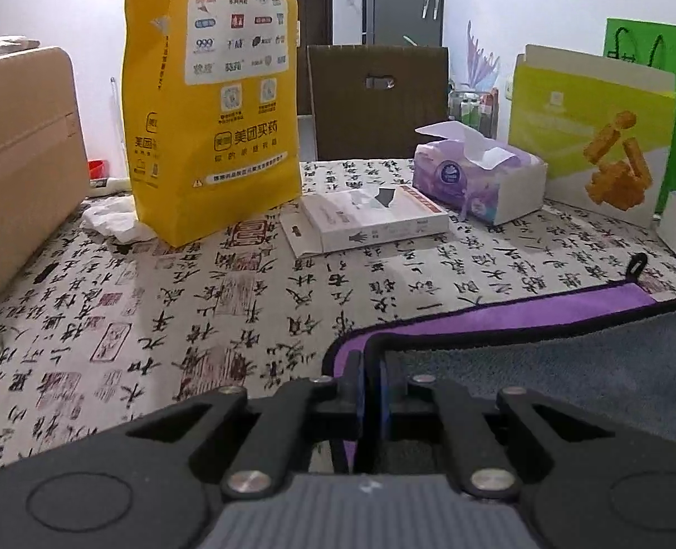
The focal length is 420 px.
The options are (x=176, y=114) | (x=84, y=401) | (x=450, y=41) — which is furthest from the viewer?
(x=450, y=41)

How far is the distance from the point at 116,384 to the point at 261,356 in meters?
0.104

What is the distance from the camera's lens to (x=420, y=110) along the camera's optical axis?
1.090m

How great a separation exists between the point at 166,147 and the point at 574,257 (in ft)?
1.325

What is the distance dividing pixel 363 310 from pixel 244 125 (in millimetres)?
208

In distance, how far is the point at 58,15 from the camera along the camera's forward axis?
1828 millimetres

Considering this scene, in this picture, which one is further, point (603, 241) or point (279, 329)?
point (603, 241)

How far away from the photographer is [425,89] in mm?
1057

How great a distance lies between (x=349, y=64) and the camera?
1.027m

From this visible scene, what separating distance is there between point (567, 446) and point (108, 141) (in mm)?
2969

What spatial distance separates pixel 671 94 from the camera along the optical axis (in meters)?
0.326

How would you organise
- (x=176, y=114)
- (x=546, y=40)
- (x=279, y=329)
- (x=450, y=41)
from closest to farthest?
(x=279, y=329), (x=176, y=114), (x=546, y=40), (x=450, y=41)

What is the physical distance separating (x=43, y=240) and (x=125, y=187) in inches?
6.59

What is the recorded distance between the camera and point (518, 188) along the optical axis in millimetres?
405

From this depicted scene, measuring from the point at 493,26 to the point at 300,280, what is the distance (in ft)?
6.711

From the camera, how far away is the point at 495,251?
373 millimetres

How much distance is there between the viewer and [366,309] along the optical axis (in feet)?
1.003

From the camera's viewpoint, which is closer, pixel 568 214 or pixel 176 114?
pixel 176 114

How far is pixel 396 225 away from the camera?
1.254 ft

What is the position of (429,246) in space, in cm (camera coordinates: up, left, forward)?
(2.6, -8.5, 38.1)

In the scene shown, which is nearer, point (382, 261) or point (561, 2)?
point (382, 261)

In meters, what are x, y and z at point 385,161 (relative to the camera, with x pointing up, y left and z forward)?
(0.170, -0.070, 0.607)

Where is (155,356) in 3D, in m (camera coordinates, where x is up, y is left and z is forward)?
(-0.057, 0.127, 0.266)
